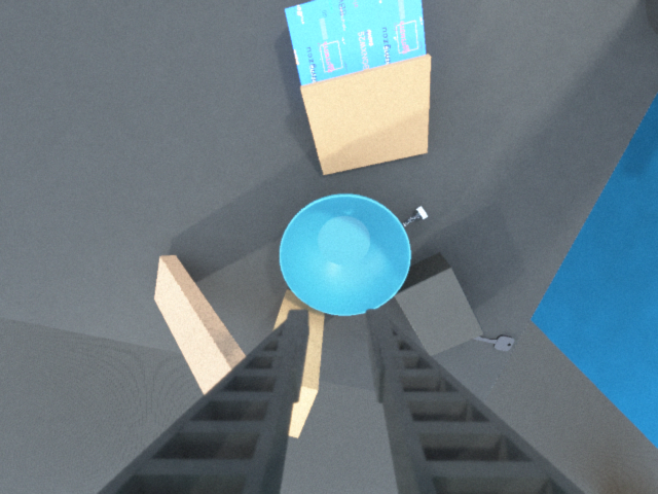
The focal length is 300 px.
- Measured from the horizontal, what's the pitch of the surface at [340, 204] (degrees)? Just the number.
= 48
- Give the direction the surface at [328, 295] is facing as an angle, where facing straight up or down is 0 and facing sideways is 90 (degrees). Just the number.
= 63
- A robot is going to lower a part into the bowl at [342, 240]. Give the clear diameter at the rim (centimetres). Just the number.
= 11.6
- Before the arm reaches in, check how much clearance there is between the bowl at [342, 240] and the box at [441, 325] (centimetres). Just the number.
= 0.8
